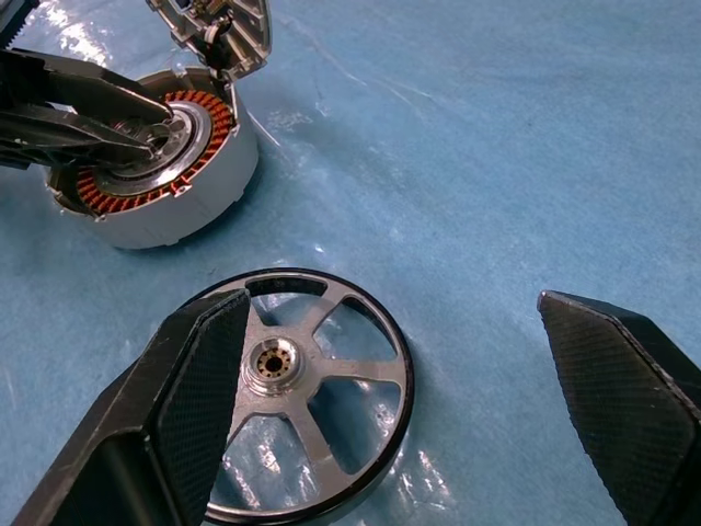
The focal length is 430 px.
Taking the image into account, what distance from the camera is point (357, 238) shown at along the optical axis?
0.18m

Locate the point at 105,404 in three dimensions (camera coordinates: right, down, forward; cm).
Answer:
(-3.4, 2.0, 6.2)

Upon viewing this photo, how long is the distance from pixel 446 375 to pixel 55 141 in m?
0.17

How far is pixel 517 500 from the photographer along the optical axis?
11.9 centimetres

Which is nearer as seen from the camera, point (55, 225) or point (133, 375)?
point (133, 375)

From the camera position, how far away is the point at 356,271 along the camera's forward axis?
0.554 ft

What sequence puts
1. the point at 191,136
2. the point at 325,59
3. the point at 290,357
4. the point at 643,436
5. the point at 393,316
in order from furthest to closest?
the point at 325,59
the point at 191,136
the point at 393,316
the point at 290,357
the point at 643,436

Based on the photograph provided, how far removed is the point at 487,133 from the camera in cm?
19.3

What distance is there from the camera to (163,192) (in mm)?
179

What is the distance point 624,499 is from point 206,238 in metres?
0.17

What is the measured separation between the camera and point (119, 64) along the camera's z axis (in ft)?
0.95

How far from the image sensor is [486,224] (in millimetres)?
169

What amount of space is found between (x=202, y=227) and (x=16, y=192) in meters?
0.13

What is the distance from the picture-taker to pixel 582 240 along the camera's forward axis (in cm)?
15.7

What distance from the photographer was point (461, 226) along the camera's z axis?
17.0cm

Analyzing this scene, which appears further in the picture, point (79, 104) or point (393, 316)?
point (79, 104)

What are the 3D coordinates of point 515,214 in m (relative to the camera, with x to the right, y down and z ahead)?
(0.066, -0.021, 0.168)

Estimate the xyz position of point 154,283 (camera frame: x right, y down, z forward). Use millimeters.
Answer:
(-82, 7, 186)

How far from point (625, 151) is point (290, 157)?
0.475 feet

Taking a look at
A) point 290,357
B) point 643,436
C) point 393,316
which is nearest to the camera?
point 643,436

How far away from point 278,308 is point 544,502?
0.343 ft

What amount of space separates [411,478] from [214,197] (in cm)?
12.9

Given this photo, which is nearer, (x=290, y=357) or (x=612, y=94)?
(x=290, y=357)
